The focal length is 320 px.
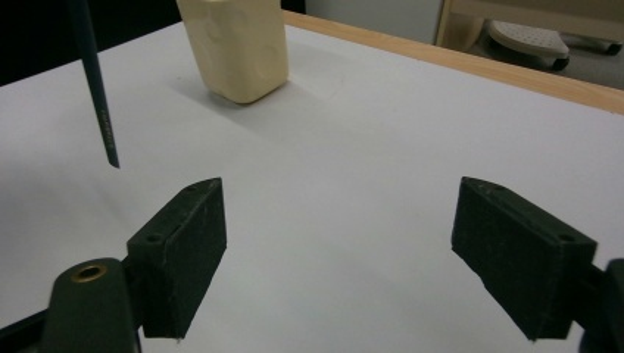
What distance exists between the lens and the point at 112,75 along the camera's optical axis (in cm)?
42.3

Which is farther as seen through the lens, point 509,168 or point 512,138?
point 512,138

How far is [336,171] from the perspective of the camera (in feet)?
0.879

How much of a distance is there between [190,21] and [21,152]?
211 millimetres

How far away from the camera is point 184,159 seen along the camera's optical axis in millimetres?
290

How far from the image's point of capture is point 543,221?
74 millimetres

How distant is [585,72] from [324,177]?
1764 mm

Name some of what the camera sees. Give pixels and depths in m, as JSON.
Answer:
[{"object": "cup", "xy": [239, 49], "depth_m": 0.300}]

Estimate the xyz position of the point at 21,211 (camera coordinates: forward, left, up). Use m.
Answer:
(0.256, 0.234, -0.028)

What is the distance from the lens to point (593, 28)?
1.041 metres

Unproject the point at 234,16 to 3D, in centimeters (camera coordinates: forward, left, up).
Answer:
(28.0, 6.7, 14.0)

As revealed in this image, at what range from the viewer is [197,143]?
0.306 meters

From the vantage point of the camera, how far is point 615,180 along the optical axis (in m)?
0.243

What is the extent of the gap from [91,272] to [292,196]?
189 mm

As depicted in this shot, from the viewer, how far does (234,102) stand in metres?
0.345

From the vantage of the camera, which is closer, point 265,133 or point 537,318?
point 537,318

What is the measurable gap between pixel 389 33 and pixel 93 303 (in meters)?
1.619

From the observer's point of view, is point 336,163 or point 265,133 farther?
point 265,133
